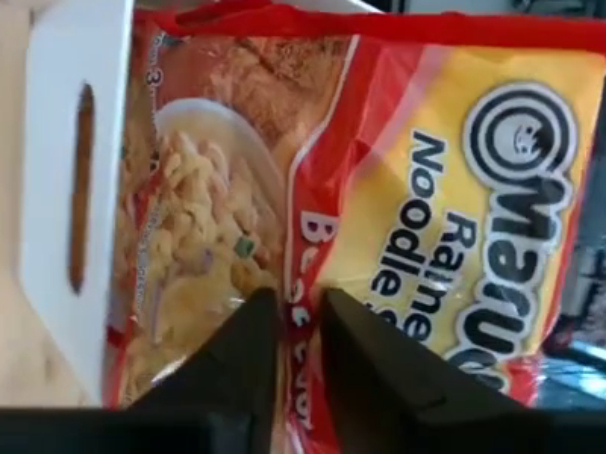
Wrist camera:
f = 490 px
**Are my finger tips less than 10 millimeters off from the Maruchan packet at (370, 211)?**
nope

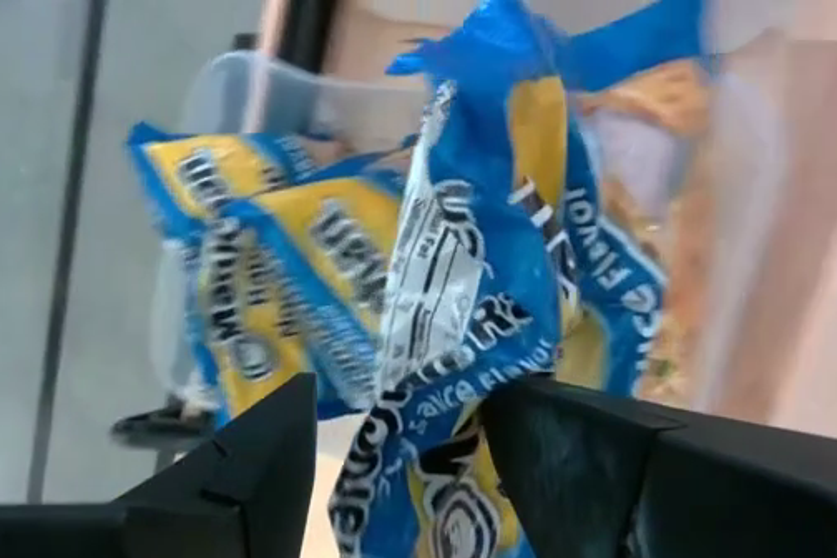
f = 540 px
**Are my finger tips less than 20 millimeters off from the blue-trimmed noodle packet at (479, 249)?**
nope

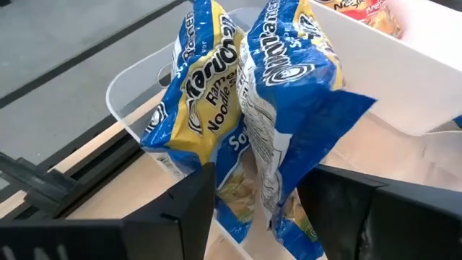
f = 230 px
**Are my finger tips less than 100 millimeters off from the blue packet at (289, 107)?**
yep

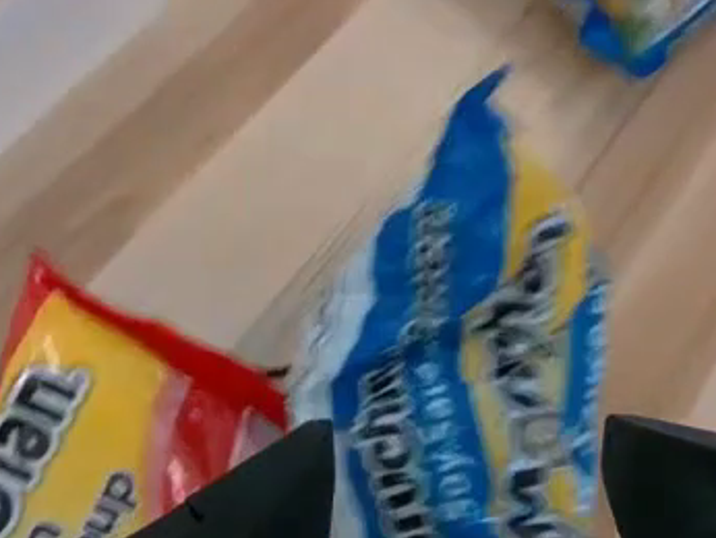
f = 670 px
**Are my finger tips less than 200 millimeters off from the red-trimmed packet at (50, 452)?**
yep

